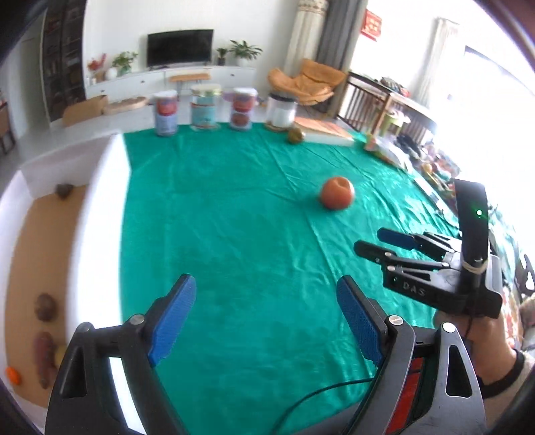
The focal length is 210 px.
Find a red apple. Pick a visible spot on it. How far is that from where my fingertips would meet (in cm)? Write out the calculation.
Where the fingertips would meet: at (264, 275), depth ~ 13.1 cm
Red apple: at (337, 193), depth ~ 35.5 cm
Forward = object depth - fingertip depth = 35.5 - 13.1 = 22.4 cm
Right of the fingertips ~ 13.1 cm
Down from the fingertips ~ -8.5 cm
Distance = sqrt(forward**2 + right**2 + down**2) = sqrt(22.4**2 + 13.1**2 + (-8.5)**2) = 27.3 cm
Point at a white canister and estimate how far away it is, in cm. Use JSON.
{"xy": [280, 110], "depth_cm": 53.2}
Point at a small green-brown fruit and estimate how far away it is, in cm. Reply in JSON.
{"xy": [296, 135], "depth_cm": 52.1}
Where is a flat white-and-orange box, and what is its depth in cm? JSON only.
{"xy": [326, 133], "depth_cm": 58.4}
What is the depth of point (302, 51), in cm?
198.6
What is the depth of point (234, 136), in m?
0.524
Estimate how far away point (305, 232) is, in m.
0.341
